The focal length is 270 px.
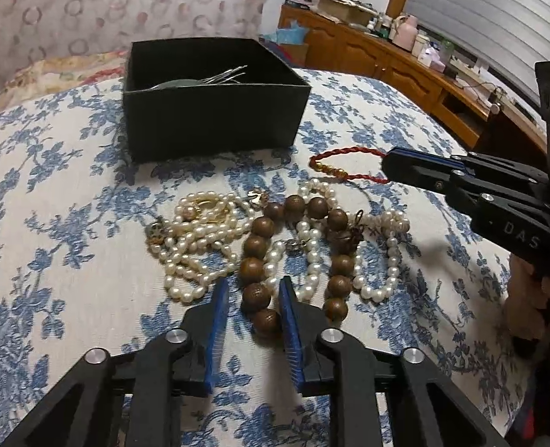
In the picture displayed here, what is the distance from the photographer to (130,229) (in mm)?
139

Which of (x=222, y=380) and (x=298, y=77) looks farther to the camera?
(x=298, y=77)

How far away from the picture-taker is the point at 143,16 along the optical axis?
1298 millimetres

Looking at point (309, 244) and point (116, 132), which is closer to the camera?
point (309, 244)

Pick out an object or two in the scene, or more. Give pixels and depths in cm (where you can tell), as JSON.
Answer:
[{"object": "brown wooden bead bracelet", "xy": [255, 266]}, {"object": "red cord bracelet", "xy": [347, 167]}, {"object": "black open box", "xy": [211, 119], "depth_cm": 16.5}, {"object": "wooden dresser", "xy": [395, 59], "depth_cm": 116.6}]

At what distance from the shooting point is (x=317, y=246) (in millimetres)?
157

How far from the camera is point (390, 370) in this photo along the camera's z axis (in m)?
0.068

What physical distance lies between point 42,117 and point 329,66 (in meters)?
1.783

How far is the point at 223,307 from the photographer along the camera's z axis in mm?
101

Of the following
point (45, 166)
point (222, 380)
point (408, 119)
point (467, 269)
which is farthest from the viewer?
point (408, 119)

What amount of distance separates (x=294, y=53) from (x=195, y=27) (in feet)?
2.563

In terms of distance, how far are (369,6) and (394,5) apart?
0.211 m

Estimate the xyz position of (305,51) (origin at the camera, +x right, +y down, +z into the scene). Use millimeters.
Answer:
(237, -1227, 1644)

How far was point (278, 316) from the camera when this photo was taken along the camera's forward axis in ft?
0.394

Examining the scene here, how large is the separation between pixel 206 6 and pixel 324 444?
2232 mm

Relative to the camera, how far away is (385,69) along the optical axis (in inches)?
49.04

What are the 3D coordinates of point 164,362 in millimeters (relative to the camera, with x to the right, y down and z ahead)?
(-30, 39, 63)

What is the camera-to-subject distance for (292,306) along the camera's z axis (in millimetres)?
98
